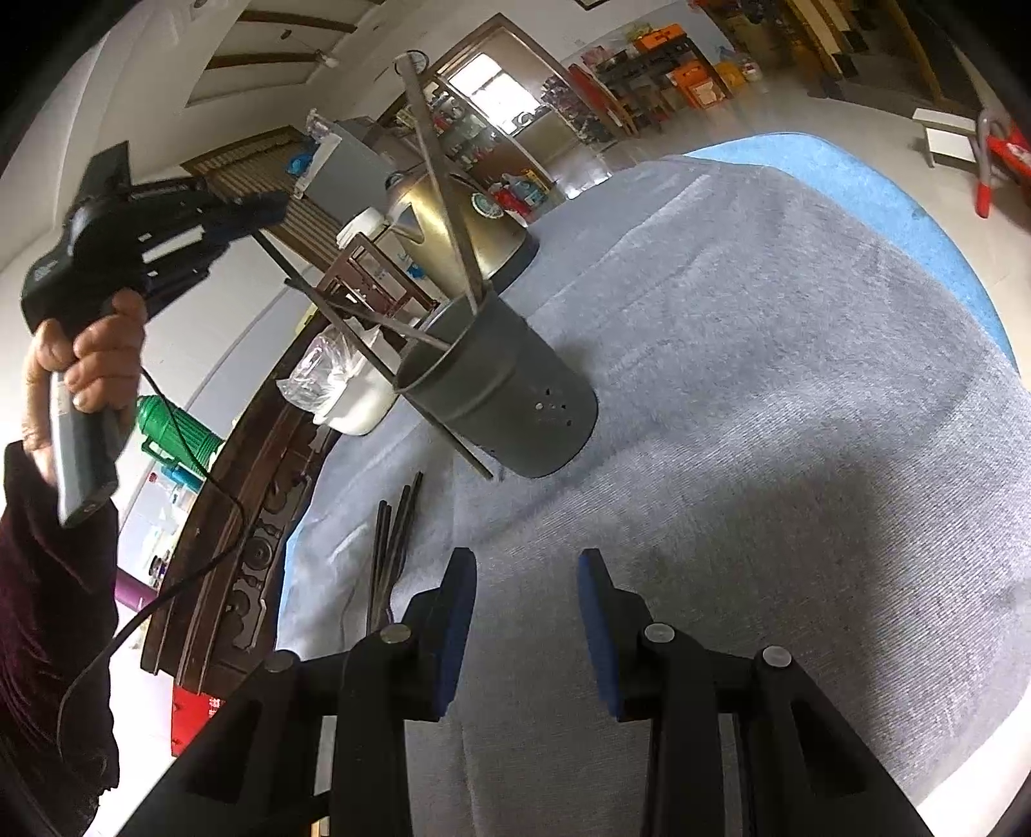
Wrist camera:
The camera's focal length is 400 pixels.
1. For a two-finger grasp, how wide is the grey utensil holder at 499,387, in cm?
7.0 cm
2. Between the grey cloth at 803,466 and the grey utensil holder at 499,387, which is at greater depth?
the grey utensil holder
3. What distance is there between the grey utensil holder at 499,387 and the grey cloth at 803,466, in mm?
147 mm
